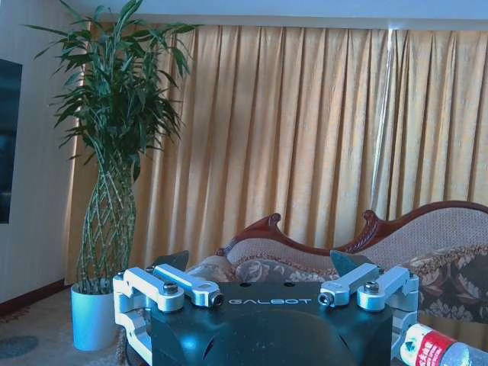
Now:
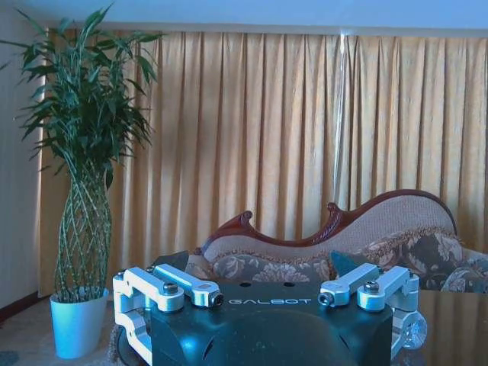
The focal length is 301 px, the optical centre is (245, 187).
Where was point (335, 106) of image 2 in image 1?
[378, 106]
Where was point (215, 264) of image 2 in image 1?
[237, 268]
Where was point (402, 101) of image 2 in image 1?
[456, 102]
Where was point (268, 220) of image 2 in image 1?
[297, 225]
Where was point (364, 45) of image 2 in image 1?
[414, 40]
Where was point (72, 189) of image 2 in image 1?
[99, 179]
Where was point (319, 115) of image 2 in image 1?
[360, 115]
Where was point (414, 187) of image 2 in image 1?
[465, 199]
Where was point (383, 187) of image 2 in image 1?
[428, 197]
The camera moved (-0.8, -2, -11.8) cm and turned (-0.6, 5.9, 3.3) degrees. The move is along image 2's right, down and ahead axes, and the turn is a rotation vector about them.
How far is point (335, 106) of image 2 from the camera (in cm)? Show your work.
Match in image 1: (378, 106)
Lens distortion: small
Without the rotation = (378, 106) rotated by (0.6, -5.9, -3.3) degrees = (338, 99)
Shift in y = 99 - 106 = -7 px, too small to triangulate
Depth ≈ 248.1 cm
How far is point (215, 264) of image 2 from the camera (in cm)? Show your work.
Match in image 1: (237, 268)
Lens distortion: small
Without the rotation = (237, 268) rotated by (0.6, -5.9, -3.3) degrees = (210, 266)
Shift in x = 210 - 215 = -5 px, too small to triangulate
Depth ≈ 172.0 cm
